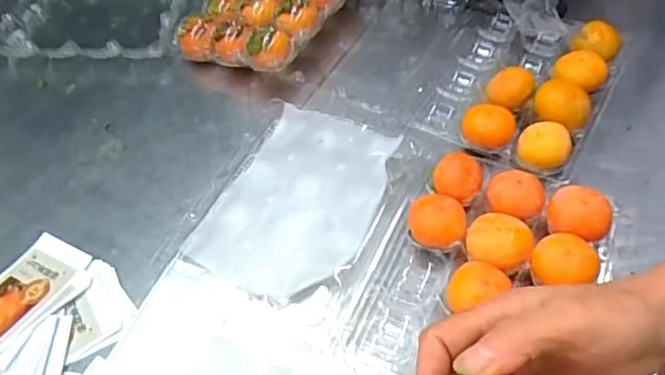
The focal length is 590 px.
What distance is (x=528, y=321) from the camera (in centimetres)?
25.9

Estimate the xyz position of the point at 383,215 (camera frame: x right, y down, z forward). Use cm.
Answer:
(4.7, 2.6, 53.5)

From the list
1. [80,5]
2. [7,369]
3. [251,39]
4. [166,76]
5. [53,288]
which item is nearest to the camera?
[7,369]

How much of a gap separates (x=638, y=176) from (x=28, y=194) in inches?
23.27

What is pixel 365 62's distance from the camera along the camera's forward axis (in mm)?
672

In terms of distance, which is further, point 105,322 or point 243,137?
point 243,137

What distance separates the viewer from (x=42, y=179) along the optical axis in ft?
1.96

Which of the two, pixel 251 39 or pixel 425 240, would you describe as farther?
pixel 251 39

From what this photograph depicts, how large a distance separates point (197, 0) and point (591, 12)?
49.9 cm

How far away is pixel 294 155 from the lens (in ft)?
1.93

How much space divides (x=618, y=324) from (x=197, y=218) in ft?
1.28

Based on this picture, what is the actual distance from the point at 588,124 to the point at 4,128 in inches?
24.38

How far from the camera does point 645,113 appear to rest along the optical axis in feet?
1.93

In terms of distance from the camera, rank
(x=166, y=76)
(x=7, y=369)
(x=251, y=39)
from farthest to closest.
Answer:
(x=166, y=76), (x=251, y=39), (x=7, y=369)

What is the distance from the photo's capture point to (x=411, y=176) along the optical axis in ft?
1.83

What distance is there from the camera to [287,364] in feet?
1.51

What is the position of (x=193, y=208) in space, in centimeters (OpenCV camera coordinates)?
(-13.4, 2.0, 56.3)

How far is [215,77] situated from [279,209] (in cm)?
21.3

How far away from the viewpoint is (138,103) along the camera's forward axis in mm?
660

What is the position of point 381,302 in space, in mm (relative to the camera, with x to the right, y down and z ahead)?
(41, 96, 487)

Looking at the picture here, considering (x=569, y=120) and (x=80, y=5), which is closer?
(x=569, y=120)

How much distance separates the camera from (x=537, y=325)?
257 millimetres

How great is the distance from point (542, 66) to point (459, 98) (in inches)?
3.97
